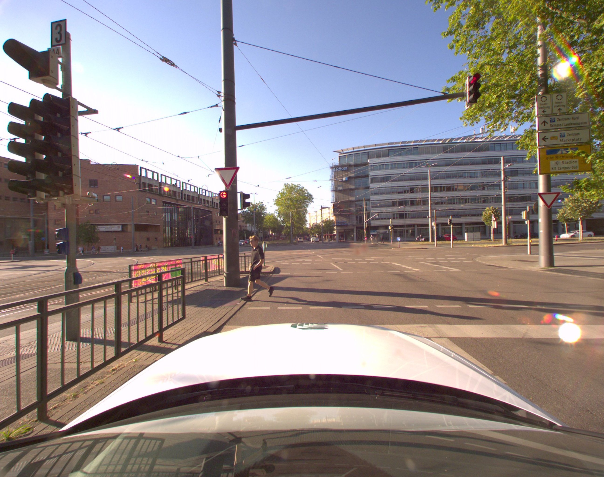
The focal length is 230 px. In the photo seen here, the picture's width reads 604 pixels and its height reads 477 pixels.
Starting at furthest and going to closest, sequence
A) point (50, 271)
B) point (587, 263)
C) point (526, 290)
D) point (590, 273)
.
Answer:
1. point (50, 271)
2. point (587, 263)
3. point (590, 273)
4. point (526, 290)

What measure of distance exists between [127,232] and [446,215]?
77906mm

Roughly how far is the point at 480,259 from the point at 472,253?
4.40 m

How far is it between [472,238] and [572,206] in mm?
14486

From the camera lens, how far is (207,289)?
711cm

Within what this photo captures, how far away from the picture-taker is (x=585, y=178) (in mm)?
10196

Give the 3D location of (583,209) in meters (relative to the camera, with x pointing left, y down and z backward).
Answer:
(-31.50, -3.05, -25.69)

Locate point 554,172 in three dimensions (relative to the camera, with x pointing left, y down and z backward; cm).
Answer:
(-1101, -284, -1004)

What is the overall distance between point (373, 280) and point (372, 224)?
178 feet

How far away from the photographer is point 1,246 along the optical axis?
51.1m

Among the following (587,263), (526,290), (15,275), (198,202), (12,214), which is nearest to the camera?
(526,290)

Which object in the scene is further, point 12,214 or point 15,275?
point 12,214

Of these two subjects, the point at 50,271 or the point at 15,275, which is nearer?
the point at 15,275

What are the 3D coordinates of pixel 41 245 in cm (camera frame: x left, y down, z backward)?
(6476, 190, -5531)

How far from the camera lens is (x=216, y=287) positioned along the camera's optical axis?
7360mm

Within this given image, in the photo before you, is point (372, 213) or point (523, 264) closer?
point (523, 264)

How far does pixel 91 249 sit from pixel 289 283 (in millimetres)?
53070

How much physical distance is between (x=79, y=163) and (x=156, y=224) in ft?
218

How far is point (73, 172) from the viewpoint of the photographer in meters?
3.19

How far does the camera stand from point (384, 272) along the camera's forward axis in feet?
32.1

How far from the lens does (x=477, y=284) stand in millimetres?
7061

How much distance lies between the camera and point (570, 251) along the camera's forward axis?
17.5 meters

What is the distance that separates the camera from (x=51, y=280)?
35.0ft
